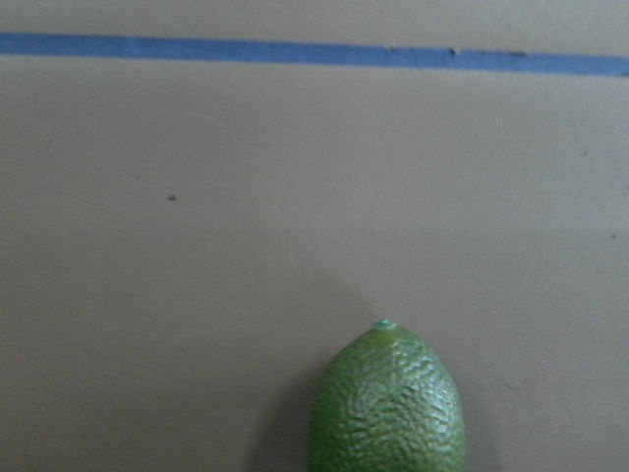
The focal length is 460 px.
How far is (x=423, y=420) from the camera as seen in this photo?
0.526 feet

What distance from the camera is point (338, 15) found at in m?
0.21

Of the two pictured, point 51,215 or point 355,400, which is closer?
point 355,400

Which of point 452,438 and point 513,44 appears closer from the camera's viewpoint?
point 452,438

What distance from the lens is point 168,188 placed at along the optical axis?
20.7 cm

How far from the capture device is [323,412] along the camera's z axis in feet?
0.57

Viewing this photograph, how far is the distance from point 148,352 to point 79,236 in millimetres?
61

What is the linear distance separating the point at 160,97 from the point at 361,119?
0.09 metres

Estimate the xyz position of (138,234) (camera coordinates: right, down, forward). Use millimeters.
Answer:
(-80, -2, 207)

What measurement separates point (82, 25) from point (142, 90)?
3.8cm

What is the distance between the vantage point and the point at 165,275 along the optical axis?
20.9 cm

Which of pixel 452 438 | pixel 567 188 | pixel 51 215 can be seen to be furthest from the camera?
pixel 567 188

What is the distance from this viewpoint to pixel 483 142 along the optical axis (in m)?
0.22

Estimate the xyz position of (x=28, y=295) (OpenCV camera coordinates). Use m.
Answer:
(-0.128, 0.025, 0.204)

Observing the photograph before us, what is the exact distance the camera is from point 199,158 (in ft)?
0.68

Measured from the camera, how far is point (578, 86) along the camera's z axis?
22.2cm

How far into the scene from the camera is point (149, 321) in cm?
20.9

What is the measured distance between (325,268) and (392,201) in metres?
0.04

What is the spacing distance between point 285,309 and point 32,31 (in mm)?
166

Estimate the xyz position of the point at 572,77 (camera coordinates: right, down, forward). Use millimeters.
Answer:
(125, -78, 221)

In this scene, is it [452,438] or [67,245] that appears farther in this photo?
[67,245]

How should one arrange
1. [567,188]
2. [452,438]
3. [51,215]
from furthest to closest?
[567,188] → [51,215] → [452,438]

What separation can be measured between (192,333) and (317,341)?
0.06m
